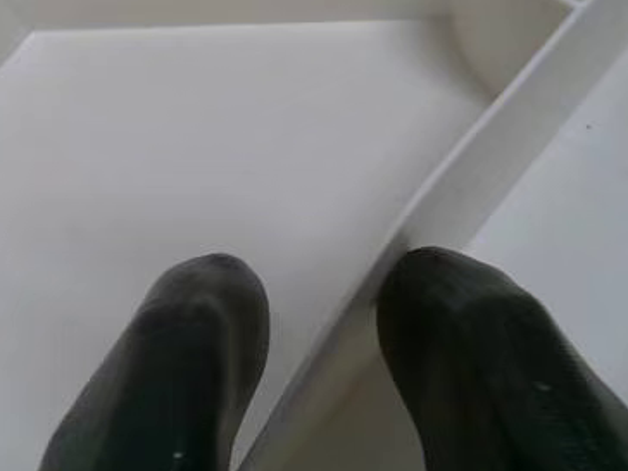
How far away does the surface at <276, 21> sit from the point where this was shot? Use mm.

Roughly 153 mm from the viewpoint.

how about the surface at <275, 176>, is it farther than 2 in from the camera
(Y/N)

Y

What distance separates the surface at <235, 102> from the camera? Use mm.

147 mm, roughly.

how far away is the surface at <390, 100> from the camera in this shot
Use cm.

Estimated at 13.5 cm.

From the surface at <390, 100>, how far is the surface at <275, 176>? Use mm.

My estimate is 26 mm.

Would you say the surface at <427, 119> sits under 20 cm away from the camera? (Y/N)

Y

